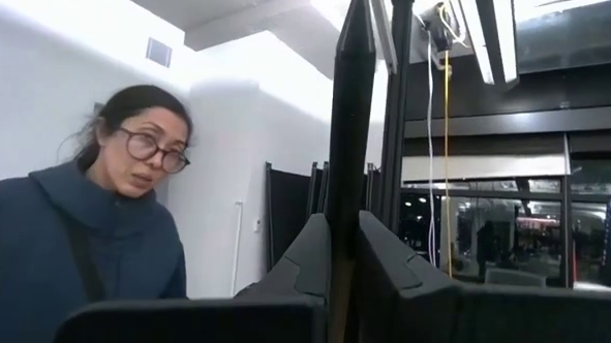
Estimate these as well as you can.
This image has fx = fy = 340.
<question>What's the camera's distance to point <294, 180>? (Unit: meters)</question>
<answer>That's 3.543 meters.</answer>
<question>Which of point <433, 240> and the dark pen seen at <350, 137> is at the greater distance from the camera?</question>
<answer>Point <433, 240> is further.</answer>
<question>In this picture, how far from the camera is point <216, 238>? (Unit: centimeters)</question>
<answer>Roughly 337.5 centimeters.</answer>
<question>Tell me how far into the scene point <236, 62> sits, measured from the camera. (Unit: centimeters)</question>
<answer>That's 352.3 centimeters.</answer>
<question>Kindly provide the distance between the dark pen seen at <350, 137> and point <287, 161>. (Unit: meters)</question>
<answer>I'd say 3.463 meters.</answer>
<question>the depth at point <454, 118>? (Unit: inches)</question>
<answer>Its depth is about 139.2 inches.</answer>
